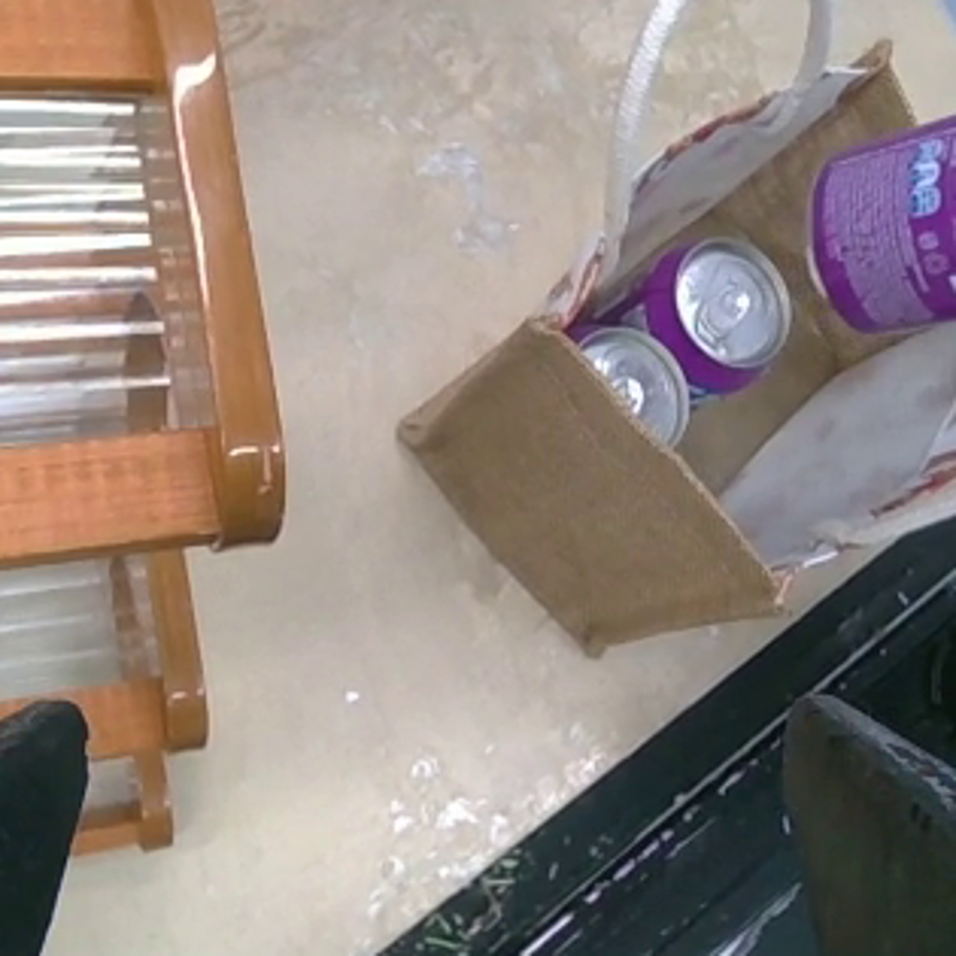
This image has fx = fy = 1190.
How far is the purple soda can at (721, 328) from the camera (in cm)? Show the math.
Real size ≈ 6.1 cm
Endpoints: (656, 263), (764, 371)
Size in the image = √((764 − 656)² + (371 − 263)²) = 153 px
Distance = focal length × real size / size in the image = 1190 × 6.1 / 153 = 47.4 cm
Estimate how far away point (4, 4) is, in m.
0.208
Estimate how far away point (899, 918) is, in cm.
10.2
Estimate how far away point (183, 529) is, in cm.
20.6
